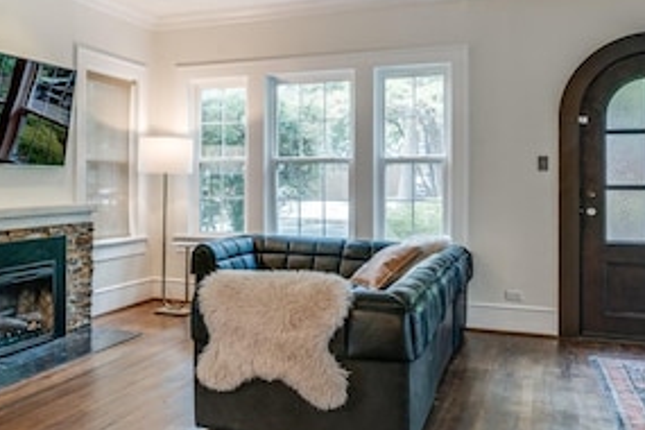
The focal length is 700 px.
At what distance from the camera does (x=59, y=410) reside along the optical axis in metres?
3.50

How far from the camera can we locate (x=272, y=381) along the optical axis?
3160mm

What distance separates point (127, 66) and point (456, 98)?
112 inches

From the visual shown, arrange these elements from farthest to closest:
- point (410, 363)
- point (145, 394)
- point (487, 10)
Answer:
point (487, 10) > point (145, 394) > point (410, 363)

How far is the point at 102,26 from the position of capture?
5733 mm

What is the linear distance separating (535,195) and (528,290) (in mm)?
724

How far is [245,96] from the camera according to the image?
20.9 ft

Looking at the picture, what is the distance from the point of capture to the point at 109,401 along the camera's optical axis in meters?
3.68

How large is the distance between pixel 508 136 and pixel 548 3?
3.44ft

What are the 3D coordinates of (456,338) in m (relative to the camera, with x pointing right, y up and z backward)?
(0.85, -0.80, -4.92)

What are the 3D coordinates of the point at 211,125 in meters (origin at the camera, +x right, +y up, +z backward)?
(-1.06, 0.85, -6.54)

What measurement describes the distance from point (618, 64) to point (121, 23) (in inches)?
157

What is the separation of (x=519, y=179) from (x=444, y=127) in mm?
710

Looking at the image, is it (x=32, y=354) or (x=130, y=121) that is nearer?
(x=32, y=354)

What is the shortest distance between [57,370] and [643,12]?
476 centimetres

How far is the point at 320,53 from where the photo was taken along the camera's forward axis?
6.10 meters

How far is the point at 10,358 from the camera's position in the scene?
4344mm

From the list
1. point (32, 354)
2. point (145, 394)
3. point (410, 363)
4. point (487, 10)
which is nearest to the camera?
point (410, 363)

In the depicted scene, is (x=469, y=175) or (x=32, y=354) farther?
(x=469, y=175)

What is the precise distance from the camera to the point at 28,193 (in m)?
4.91

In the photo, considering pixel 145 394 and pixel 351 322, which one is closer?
pixel 351 322

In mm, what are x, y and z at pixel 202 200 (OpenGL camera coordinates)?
(-1156, 146, -6592)

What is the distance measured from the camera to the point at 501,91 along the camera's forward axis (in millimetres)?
5692
